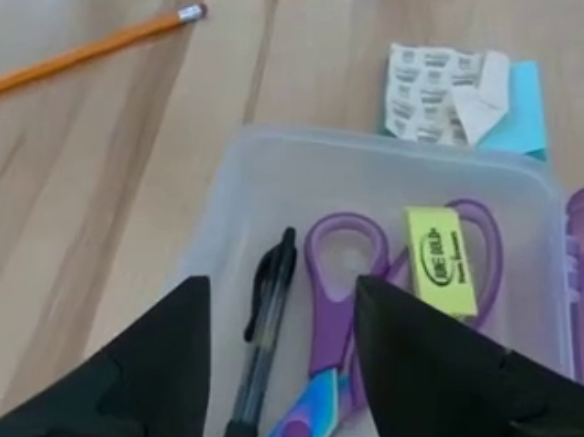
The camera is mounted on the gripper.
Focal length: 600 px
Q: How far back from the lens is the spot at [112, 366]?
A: ~2.7 in
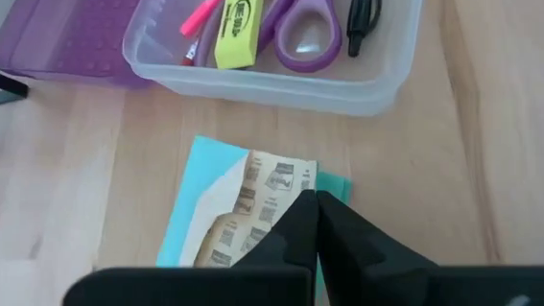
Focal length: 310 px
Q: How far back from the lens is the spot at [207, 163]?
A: ~6.2 in
